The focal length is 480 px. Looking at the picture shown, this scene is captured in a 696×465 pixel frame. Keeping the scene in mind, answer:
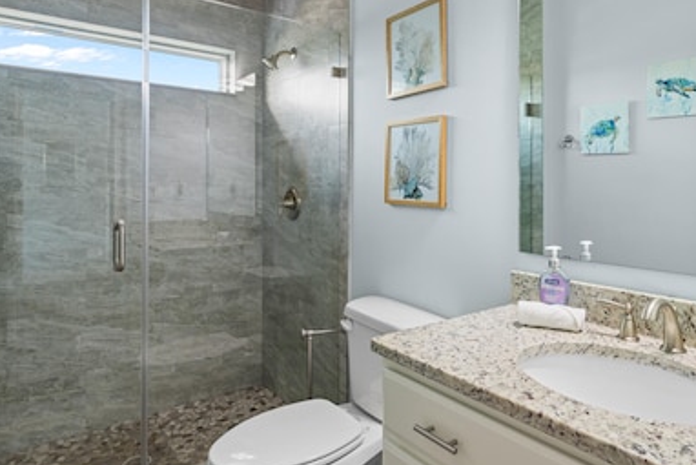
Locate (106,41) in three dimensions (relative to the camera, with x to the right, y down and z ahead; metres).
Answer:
(-1.04, -0.85, 2.12)

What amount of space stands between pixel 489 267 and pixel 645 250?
49 centimetres

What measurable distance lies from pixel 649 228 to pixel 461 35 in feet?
2.81

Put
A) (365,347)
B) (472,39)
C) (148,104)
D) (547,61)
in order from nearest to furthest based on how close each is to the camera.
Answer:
1. (547,61)
2. (472,39)
3. (365,347)
4. (148,104)

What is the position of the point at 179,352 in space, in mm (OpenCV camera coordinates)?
(-771, 543, 2435)

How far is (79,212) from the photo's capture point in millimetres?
2190

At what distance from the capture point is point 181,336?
2.44m

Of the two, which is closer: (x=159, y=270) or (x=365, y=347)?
(x=365, y=347)

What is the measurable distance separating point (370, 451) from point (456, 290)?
0.57 m

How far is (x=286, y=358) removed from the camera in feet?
8.17

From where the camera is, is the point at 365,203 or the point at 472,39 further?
the point at 365,203

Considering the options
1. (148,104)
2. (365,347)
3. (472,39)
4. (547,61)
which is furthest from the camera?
(148,104)

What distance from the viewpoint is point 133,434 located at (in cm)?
225

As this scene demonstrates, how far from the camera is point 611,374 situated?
101 centimetres

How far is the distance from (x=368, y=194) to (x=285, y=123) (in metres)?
0.63

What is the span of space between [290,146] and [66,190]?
958mm

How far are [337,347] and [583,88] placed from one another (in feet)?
5.04

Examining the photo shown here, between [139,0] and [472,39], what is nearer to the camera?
[472,39]

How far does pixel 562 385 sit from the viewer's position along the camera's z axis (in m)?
1.04

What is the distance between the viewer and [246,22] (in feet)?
7.52

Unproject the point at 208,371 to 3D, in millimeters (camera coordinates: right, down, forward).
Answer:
(-655, 650, 2510)

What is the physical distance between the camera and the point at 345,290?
2.23m

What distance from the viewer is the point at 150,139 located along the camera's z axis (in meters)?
2.19
